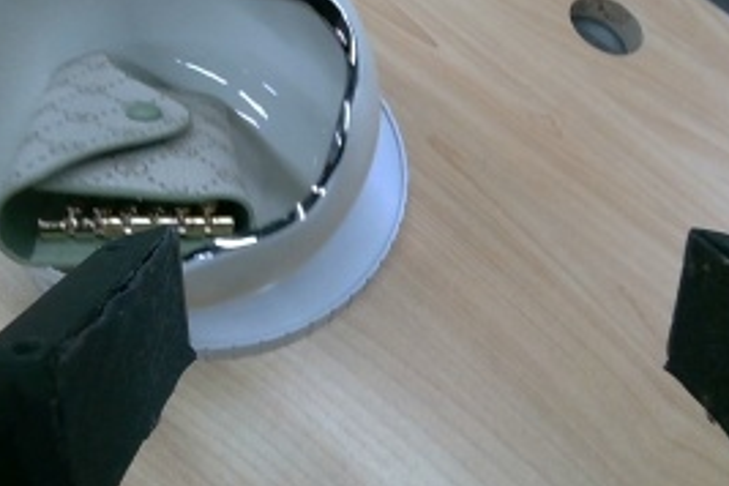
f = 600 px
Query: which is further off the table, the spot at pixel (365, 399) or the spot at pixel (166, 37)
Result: the spot at pixel (166, 37)
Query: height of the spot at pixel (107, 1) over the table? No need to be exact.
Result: about 6cm
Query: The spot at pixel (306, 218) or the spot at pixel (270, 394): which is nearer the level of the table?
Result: the spot at pixel (270, 394)
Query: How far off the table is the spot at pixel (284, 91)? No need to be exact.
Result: about 6cm
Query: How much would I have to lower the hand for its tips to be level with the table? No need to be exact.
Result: about 14cm
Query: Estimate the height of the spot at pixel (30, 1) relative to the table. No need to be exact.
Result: about 7cm
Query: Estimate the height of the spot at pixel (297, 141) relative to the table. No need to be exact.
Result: about 6cm
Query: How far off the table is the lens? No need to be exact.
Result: about 24cm
